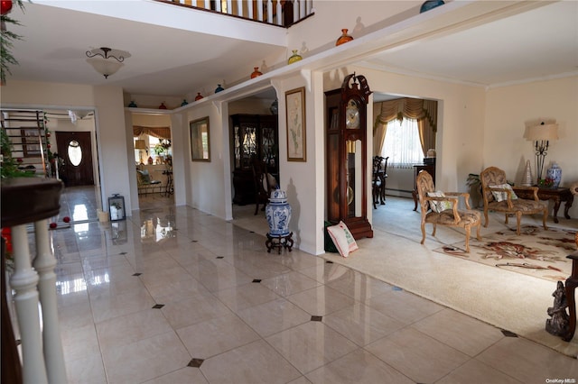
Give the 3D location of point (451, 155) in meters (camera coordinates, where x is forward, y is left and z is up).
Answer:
(6.78, -3.22, 0.73)

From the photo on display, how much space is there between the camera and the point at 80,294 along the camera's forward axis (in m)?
3.42

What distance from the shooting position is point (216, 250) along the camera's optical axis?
4.82 meters

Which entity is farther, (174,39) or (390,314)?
(174,39)

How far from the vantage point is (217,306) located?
3098mm

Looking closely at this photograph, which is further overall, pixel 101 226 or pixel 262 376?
pixel 101 226

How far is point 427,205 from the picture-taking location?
16.7 ft

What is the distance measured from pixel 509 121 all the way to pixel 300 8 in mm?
5106

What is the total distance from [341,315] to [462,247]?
105 inches

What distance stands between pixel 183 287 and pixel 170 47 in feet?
10.3

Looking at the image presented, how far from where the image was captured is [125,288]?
11.6 feet

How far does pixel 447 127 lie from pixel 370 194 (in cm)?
255

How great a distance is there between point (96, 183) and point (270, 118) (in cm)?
974

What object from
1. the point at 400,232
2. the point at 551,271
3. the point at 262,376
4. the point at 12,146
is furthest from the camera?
the point at 400,232

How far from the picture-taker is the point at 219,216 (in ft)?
23.4

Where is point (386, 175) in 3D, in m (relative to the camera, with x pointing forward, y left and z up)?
(8.95, -2.54, 0.44)

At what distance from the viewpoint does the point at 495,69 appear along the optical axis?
5.84 meters

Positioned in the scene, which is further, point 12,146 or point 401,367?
point 401,367

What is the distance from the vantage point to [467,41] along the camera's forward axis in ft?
14.0

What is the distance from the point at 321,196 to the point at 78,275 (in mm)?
3058

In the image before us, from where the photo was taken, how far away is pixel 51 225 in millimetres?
1799

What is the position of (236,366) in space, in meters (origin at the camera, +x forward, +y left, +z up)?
(2.23, 0.35, -1.14)

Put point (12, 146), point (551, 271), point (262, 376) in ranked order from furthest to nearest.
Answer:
point (551, 271)
point (262, 376)
point (12, 146)
